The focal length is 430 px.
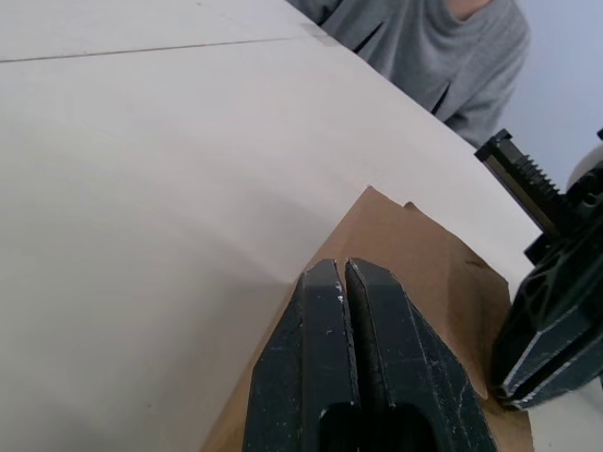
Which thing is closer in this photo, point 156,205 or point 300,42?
point 156,205

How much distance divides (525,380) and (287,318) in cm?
6.8

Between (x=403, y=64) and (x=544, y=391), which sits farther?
(x=403, y=64)

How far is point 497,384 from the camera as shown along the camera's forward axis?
10.8cm

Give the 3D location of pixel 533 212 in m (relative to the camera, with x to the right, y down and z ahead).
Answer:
(0.084, -0.005, 0.156)

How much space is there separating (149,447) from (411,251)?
0.099 m

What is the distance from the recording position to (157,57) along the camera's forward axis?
293 millimetres

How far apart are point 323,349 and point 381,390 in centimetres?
1.0

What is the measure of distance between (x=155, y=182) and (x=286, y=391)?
0.160 metres

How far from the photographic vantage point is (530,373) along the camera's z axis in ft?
0.339

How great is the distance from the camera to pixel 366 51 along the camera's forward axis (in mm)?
847

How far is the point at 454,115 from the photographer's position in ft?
2.841

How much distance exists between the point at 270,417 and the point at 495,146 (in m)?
0.142

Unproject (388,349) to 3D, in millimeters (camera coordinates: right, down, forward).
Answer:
(13, 18, 63)

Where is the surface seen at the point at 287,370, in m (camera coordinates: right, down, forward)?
(-0.002, 0.021, 0.063)

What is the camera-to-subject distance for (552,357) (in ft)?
0.347

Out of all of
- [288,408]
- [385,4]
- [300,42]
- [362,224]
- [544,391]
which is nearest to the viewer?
[288,408]

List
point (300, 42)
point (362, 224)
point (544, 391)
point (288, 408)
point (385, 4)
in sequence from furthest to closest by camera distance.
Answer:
1. point (385, 4)
2. point (300, 42)
3. point (362, 224)
4. point (544, 391)
5. point (288, 408)

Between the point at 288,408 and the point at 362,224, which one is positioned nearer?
the point at 288,408

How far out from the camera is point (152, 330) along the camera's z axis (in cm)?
14.3

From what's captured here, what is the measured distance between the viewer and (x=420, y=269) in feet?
0.459

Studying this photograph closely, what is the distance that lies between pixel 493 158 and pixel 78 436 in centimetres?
16.0

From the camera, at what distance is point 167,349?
0.140 meters
